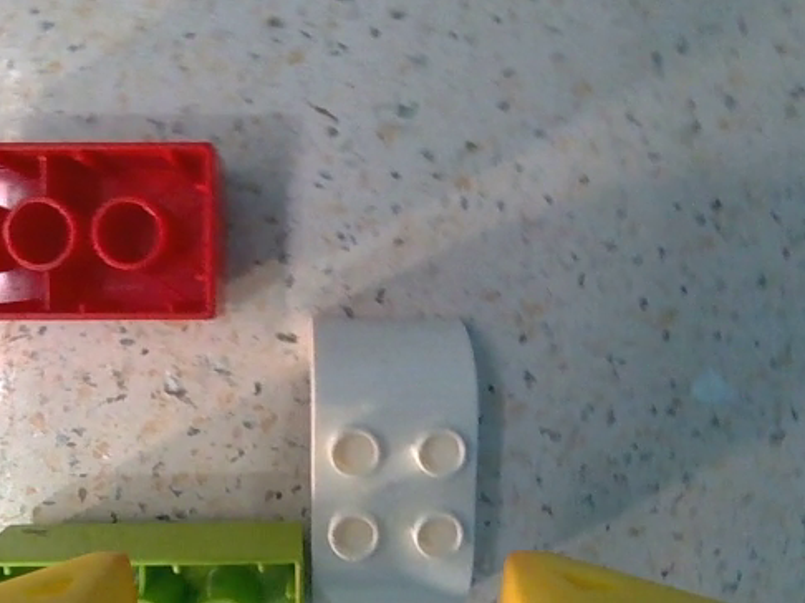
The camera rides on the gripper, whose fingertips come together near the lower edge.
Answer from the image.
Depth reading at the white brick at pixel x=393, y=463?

~12.3 cm

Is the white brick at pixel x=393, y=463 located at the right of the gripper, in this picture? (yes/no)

yes

